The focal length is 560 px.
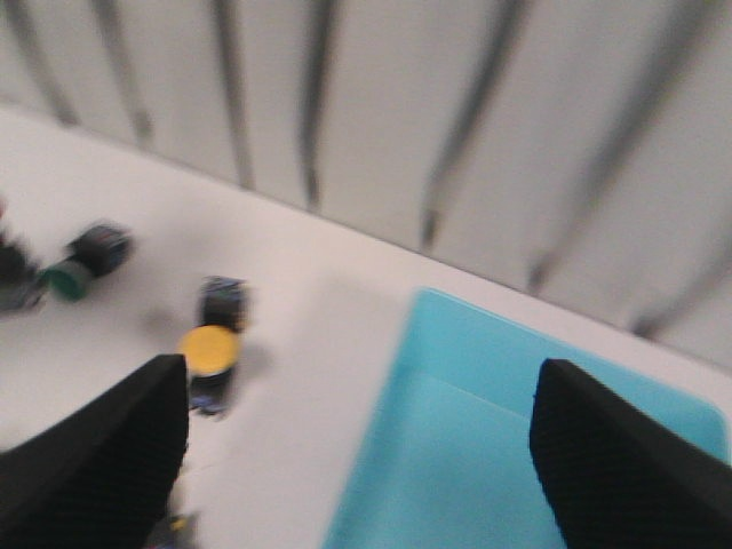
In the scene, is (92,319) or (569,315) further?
(569,315)

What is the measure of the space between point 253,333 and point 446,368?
0.576 ft

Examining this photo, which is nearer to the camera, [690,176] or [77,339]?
[690,176]

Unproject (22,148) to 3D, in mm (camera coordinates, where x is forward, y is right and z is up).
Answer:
(615, -367, 122)

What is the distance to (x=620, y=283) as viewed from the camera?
0.54m

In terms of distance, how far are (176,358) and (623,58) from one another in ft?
1.29

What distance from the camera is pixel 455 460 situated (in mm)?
457

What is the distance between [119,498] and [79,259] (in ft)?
1.51

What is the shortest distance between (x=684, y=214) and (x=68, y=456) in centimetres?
48.2

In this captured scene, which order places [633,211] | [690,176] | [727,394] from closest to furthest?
[690,176]
[633,211]
[727,394]

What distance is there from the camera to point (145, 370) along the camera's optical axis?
0.10m

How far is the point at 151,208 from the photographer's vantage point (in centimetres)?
58.8

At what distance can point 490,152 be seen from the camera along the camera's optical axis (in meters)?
0.47

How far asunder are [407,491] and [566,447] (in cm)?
36.2

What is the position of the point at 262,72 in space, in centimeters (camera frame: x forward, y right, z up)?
(48.5, -8.6, 16.2)

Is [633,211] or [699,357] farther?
[699,357]

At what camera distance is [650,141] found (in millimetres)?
422

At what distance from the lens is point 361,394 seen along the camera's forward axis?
488 mm

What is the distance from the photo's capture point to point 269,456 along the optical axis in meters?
0.44

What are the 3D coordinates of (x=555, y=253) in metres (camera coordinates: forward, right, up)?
(0.554, 0.189, 0.008)

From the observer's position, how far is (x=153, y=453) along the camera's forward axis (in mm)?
98

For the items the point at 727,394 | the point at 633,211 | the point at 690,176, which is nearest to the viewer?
the point at 690,176

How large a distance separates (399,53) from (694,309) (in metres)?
0.36
